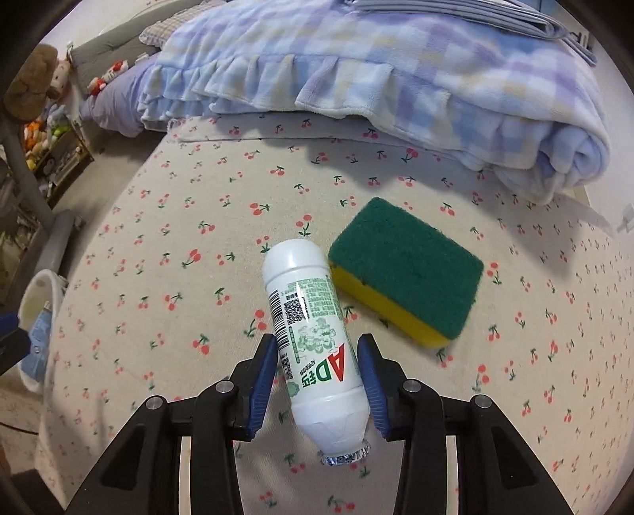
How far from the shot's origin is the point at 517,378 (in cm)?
12.1

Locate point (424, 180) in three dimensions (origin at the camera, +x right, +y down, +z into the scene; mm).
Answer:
(95, -89, 194)

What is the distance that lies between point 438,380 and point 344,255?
96 mm

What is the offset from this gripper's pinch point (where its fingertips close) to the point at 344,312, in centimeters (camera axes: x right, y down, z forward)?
(1.5, -1.5, 2.1)

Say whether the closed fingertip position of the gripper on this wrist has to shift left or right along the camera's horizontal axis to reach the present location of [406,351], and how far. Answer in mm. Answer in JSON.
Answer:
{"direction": "right", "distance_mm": 52}

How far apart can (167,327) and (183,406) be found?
100 millimetres

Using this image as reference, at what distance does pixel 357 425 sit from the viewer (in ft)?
0.298

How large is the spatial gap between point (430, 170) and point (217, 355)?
0.234 meters

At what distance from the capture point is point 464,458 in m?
0.051

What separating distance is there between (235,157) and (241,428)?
23.7 centimetres

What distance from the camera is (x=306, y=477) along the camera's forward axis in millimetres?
109

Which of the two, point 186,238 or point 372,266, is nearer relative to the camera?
point 372,266

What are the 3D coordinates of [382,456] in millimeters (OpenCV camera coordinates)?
(37, 104, 113)

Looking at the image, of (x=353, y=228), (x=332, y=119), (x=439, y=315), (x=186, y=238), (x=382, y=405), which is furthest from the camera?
(x=332, y=119)

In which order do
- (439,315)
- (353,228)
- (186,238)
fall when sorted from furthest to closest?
(186,238)
(353,228)
(439,315)

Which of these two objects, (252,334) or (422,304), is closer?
(422,304)

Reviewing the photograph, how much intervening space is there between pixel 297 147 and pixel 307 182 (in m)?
0.053

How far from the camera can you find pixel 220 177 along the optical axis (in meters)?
0.206

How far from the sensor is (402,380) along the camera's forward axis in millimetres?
81

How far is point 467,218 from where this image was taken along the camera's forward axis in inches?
6.93

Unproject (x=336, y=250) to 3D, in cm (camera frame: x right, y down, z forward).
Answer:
(0.9, -1.6, 13.4)

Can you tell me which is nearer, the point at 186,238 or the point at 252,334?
the point at 252,334

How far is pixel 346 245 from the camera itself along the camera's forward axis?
135mm

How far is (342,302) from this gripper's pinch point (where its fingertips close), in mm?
35

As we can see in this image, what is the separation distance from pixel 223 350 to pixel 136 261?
0.123 metres

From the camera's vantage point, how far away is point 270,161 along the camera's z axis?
0.690 feet

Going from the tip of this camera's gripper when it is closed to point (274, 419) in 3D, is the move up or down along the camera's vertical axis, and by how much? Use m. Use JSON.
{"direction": "down", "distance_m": 0.046}
